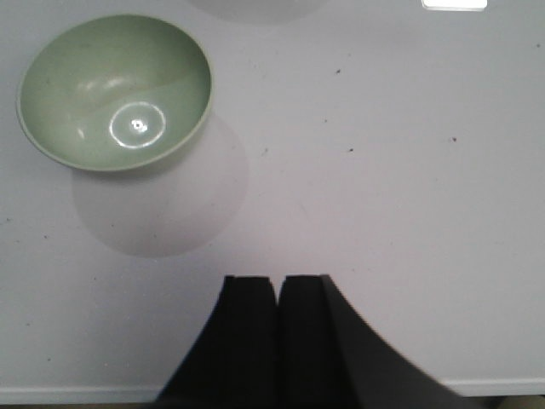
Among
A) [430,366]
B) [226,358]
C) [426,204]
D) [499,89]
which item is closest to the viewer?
[226,358]

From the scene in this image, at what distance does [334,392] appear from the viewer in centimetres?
7.6

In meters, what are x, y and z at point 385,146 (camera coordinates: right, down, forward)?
(0.099, -0.042, 0.360)

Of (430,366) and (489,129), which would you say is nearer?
(430,366)

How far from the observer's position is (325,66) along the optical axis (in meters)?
0.392

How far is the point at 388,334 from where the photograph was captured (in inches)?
11.67

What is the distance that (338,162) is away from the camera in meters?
0.351

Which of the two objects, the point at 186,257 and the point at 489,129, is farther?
the point at 489,129

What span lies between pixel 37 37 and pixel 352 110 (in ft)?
0.992

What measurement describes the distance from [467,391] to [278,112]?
25.4cm

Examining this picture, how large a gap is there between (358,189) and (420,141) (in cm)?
7.3

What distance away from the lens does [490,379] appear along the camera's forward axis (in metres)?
0.288

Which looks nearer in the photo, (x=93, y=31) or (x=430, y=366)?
(x=430, y=366)

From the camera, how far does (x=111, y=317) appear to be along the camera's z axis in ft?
0.972

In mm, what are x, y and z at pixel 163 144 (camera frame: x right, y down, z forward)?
(-90, -42, 355)

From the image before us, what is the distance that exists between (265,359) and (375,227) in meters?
0.264

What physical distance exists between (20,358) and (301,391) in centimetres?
28.0

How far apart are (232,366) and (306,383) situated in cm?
1.4

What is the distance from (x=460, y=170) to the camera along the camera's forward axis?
35.3 centimetres

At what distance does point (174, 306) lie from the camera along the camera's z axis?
30.1 centimetres

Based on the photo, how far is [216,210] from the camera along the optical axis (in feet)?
1.088

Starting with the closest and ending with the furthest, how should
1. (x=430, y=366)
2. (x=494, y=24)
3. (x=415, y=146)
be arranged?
(x=430, y=366)
(x=415, y=146)
(x=494, y=24)

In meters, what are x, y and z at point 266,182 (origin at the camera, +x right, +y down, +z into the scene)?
(-0.002, -0.010, 0.342)
